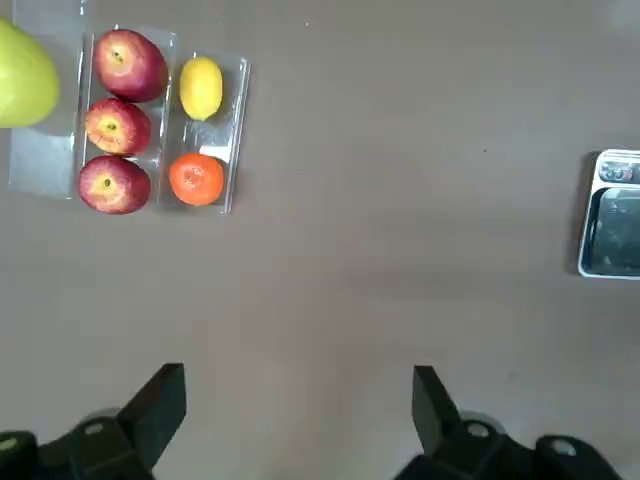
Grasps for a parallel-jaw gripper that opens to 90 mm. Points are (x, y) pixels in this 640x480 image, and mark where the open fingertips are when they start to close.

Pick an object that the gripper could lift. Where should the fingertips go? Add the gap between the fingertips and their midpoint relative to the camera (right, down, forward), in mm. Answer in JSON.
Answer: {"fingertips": [[199, 147], [199, 210]], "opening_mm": 90, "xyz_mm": [-178, -96, 562]}

